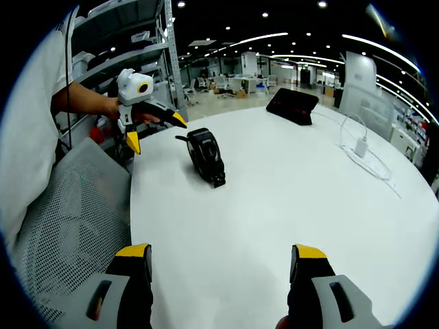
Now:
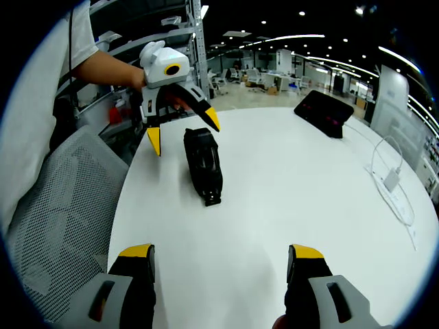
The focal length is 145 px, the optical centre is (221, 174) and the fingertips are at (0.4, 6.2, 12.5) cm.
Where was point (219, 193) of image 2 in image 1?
[223, 176]
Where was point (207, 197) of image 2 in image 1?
[214, 181]
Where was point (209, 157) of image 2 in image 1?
[213, 147]
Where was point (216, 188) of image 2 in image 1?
[220, 173]
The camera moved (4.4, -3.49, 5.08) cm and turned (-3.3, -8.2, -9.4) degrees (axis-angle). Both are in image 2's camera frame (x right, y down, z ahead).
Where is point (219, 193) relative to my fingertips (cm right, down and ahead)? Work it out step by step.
Same point in image 1: (223, 176)
Lens distortion: small
Corrected for the turn = (223, 176) rotated by (3.3, 8.2, 9.4) degrees = (244, 170)
Disparity in x = 244 − 219 = 25 px
Pixels from centre = 244 − 221 = 23 px
Depth = (focal length × move right − pixels from centre × move ahead) / disparity = (145 × 4.4 − 23 × 5.08) / 25 = (638 − 116.84) / 25 = 521.16 / 25 = 20.8 cm
Right of the camera = (x − centre x) × depth / focal length = (219 − 221) × 20.8 / 145 = -0.3 cm
Down from the camera = (y − centre y) × depth / focal length = (193 − 174) × 20.8 / 145 = 2.7 cm
Offset = (right, down, depth) − fingertips = (-0.3, 2.7, 20.8) − (0.4, 6.2, 12.5) = (-0.7, -3.5, 8.3) cm
Between the fingers? no
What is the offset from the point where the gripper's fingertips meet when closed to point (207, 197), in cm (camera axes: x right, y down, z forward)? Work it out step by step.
Same point in image 1: (214, 181)
Lens distortion: small
Corrected for the turn = (214, 181) rotated by (3.3, 8.2, 9.4) degrees = (234, 173)
Disparity in x = 234 − 207 = 27 px
Pixels from centre = 234 − 221 = 13 px
Depth = (focal length × move right − pixels from centre × move ahead) / disparity = (145 × 4.4 − 13 × 5.08) / 27 = (638 − 66.04) / 27 = 571.96 / 27 = 21.2 cm
Right of the camera = (x − centre x) × depth / focal length = (207 − 221) × 21.2 / 145 = -2.0 cm
Down from the camera = (y − centre y) × depth / focal length = (197 − 174) × 21.2 / 145 = 3.4 cm
Offset = (right, down, depth) − fingertips = (-2.0, 3.4, 21.2) − (0.4, 6.2, 12.5) = (-2.4, -2.8, 8.7) cm
Between the fingers? no
